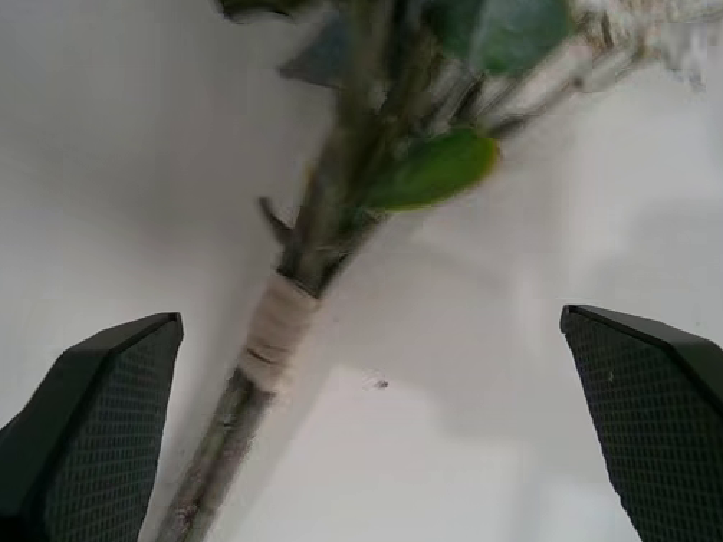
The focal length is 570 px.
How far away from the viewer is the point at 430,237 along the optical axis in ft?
0.444

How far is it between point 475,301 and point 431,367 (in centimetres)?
1.9

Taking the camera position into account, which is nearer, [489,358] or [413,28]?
[413,28]

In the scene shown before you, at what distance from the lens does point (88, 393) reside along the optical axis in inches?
2.64

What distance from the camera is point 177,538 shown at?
138mm

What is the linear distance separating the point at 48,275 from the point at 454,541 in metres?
0.123

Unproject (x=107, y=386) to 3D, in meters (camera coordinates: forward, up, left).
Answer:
(0.070, -0.015, 0.032)

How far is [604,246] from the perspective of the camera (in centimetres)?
13.9

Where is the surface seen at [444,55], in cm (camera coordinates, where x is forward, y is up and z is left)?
(9.1, 3.4, -1.3)

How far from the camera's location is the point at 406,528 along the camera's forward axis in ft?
0.479

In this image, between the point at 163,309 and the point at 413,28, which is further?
the point at 163,309

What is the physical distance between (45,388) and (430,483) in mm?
103

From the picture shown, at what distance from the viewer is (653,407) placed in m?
0.079

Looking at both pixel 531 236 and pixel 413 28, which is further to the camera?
pixel 531 236

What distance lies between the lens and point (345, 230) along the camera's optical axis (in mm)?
111

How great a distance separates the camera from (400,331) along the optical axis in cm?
13.9

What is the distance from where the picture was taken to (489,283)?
0.138 metres

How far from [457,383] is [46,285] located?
0.343ft

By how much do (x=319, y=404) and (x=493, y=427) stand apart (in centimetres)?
4.3

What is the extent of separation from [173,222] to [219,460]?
0.058 m

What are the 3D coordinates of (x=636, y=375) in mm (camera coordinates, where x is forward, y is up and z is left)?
(84, -15, -40)
